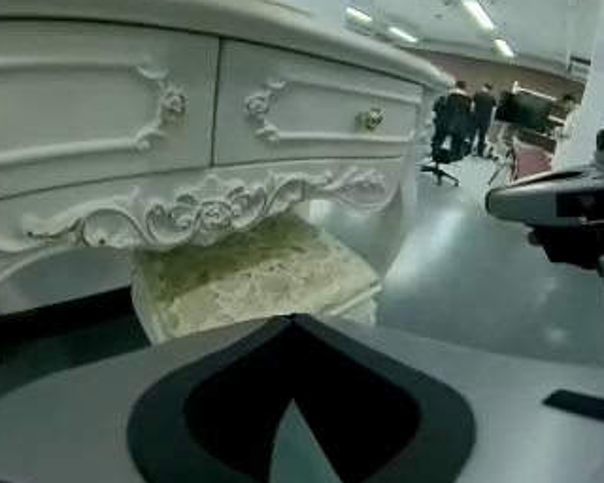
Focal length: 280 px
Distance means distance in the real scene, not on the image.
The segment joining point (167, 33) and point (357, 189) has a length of 12.5 inches.
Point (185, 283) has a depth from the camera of 14.5 inches.
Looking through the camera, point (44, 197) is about 6.2 inches away.
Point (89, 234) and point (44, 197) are 1.9 inches apart.
